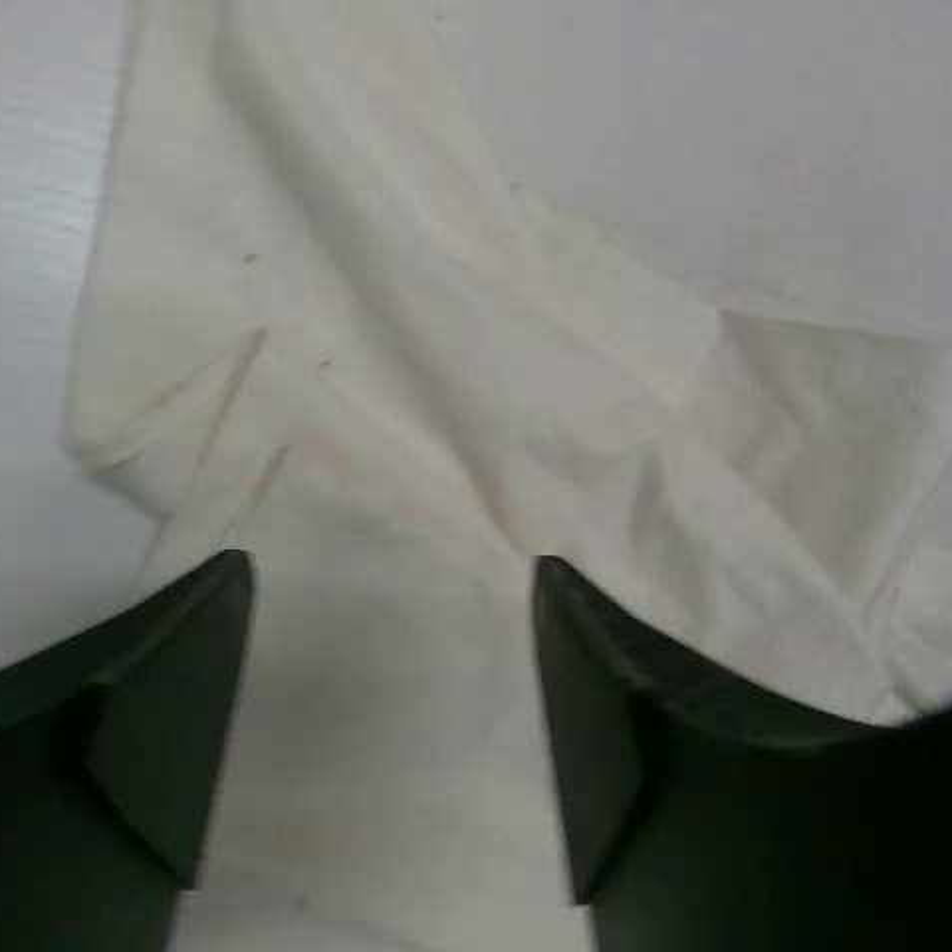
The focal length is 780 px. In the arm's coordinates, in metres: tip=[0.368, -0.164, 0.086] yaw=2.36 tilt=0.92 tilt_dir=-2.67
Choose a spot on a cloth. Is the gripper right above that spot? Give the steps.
Cloth: pixel (361, 365)
Spot straight below the gripper: (299, 535)
Offset right in the image: about 0.018 m
Offset up in the image: about 0.049 m
Image right, in the arm's axes = (cos(yaw), sin(yaw)) = (cos(2.36), sin(2.36)) = (-0.710, 0.704)
Image up, in the arm's axes = (-sin(yaw), cos(yaw)) = (-0.704, -0.710)
Move = offset right * image right + offset up * image up = 0.018 * (-0.710, 0.704) + 0.049 * (-0.704, -0.710) = (-0.047, -0.022) m
Target = tip + move = (0.368, -0.164) + (-0.047, -0.022) = (0.321, -0.186) m
Length of the move = sqrt((-0.047)^2 + (-0.022)^2) = 0.052 m
Lined up (within 0.02 m)? 0.052 >= 0.02, so no
